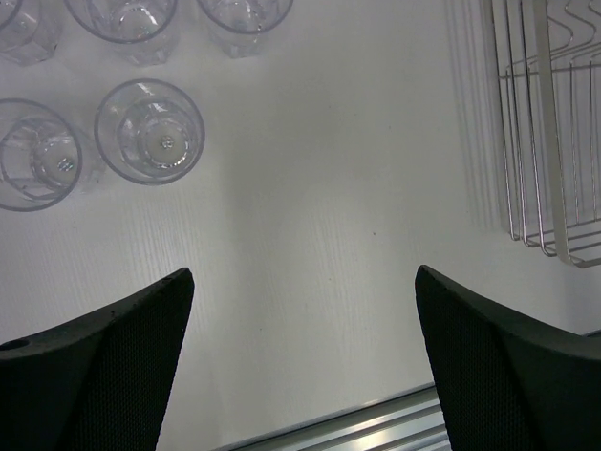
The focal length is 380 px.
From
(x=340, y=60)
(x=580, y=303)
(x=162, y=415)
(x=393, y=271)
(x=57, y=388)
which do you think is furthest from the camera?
(x=580, y=303)

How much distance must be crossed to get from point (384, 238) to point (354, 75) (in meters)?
0.188

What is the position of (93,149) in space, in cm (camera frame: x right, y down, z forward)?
(-20.3, -7.4, 36.8)

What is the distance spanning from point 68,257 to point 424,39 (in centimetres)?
45.2

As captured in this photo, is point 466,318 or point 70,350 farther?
point 466,318

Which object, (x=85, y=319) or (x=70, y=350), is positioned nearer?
(x=70, y=350)

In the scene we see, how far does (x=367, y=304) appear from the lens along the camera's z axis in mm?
444

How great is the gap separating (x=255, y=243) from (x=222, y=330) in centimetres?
10.3

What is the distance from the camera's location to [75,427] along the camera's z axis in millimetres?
75

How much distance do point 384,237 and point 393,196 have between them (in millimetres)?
49

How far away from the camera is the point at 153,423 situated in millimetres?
112

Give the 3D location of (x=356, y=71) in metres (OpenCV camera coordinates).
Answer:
(0.063, -0.171, 0.415)

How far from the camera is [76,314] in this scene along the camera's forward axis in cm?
38.0

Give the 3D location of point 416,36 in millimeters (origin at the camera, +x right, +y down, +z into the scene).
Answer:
(133, -216, 425)

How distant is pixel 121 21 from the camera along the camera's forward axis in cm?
36.4

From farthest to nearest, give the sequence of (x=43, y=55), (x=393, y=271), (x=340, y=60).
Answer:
(x=393, y=271)
(x=340, y=60)
(x=43, y=55)

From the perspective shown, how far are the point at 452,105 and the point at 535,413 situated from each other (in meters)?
0.435

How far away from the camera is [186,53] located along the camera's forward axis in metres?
0.378

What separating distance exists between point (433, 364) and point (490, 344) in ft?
0.149

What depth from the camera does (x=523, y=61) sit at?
17.97 inches

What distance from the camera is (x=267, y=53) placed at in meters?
0.394

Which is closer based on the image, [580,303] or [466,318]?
[466,318]

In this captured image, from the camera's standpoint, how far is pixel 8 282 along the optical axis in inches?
14.36
